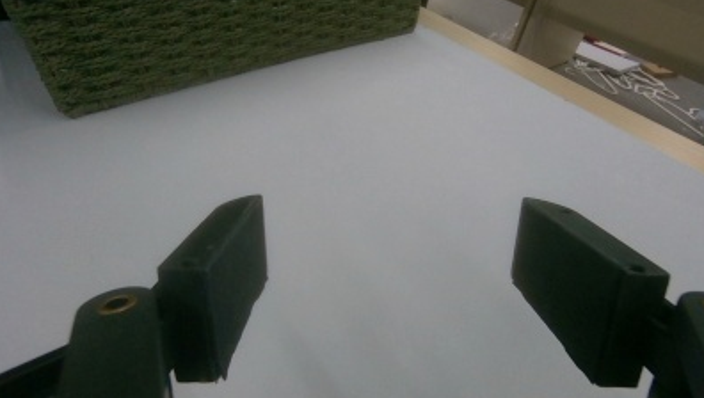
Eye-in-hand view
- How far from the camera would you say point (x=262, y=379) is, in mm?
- Approx. 176 mm
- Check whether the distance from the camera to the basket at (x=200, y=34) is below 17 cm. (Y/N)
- N
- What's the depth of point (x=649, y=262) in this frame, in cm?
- Approx. 7.2 cm
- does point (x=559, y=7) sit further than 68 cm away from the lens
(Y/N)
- Y
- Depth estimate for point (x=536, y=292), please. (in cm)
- Approx. 9.5 cm
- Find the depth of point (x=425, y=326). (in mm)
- Approx. 202 mm
